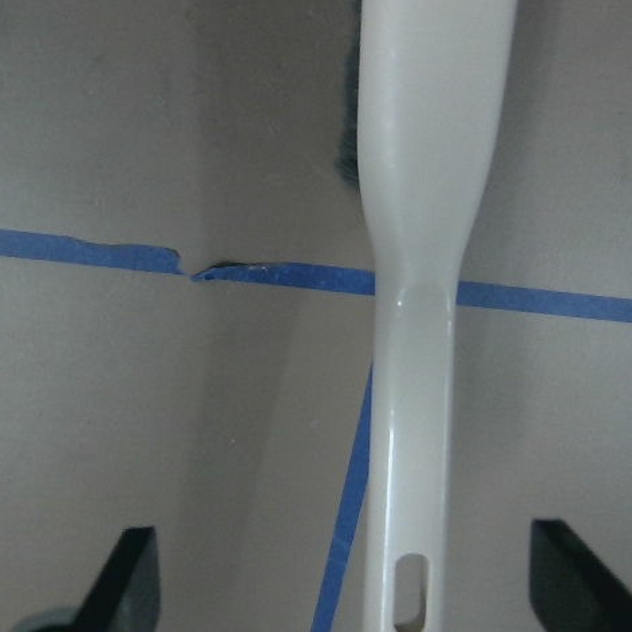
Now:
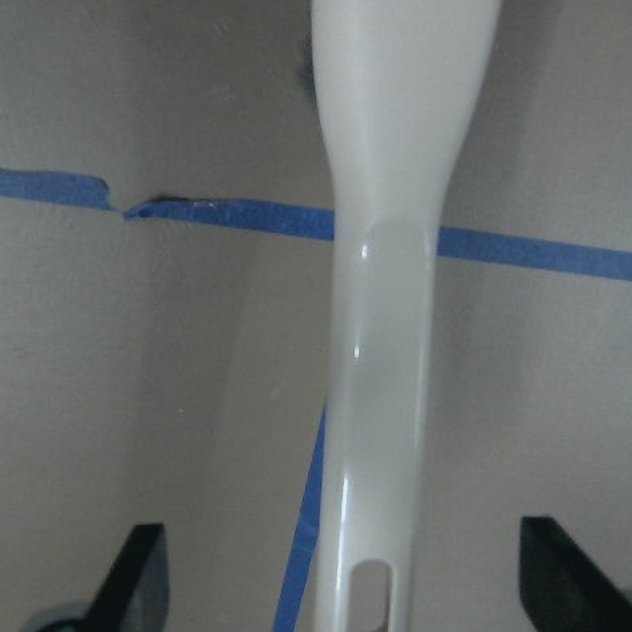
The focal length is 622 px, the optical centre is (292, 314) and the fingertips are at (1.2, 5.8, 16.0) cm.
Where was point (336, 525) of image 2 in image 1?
[384, 525]
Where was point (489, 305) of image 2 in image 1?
[494, 345]
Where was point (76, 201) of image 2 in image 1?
[153, 268]
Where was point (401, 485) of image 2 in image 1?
[432, 493]
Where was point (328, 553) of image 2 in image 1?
[375, 548]
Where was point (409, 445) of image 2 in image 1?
[438, 464]
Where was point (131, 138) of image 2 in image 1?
[200, 217]
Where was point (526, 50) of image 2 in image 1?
[518, 140]
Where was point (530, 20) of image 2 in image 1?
[520, 118]
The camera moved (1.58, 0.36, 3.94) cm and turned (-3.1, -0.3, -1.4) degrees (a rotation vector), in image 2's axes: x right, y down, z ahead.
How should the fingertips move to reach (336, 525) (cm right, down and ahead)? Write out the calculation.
Same point in image 1: (384, 525)
Lens distortion: small
Without the rotation = (384, 525) rotated by (3.1, 0.3, 1.4) degrees = (381, 490)
Shift in x = 381 - 336 = 45 px
Pixels from centre = 381 - 292 = 89 px
Depth = (focal length * move right - pixels from centre * move ahead) / shift = (622 * 1.58 - 89 * 3.94) / 45 = (982.76 - 350.66) / 45 = 632.1 / 45 = 14.0 cm
Right of the camera = (x - centre x) * depth / focal length = (336 - 292) * 14.0 / 622 = 1.0 cm
Down from the camera = (y - centre y) * depth / focal length = (525 - 314) * 14.0 / 622 = 4.7 cm
Offset = (right, down, depth) - fingertips = (1.0, 4.7, 14.0) - (1.2, 5.8, 16.0) = (-0.2, -1.1, -2.0) cm
If I closed now, would that point be between the fingertips? maybe
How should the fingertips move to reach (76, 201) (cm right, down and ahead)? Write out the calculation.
Same point in image 1: (153, 268)
Lens distortion: small
Without the rotation = (153, 268) rotated by (3.1, 0.3, 1.4) degrees = (157, 231)
Shift in x = 157 - 76 = 81 px
Pixels from centre = 157 - 292 = -135 px
Depth = (focal length * move right - pixels from centre * move ahead) / shift = (622 * 1.58 - (-135) * 3.94) / 81 = (982.76 - (-531.9)) / 81 = 1514.66 / 81 = 18.7 cm
Right of the camera = (x - centre x) * depth / focal length = (76 - 292) * 18.7 / 622 = -6.5 cm
Down from the camera = (y - centre y) * depth / focal length = (201 - 314) * 18.7 / 622 = -3.4 cm
Offset = (right, down, depth) - fingertips = (-6.5, -3.4, 18.7) - (1.2, 5.8, 16.0) = (-7.7, -9.2, 2.7) cm
If I closed now, would that point be between the fingertips? no
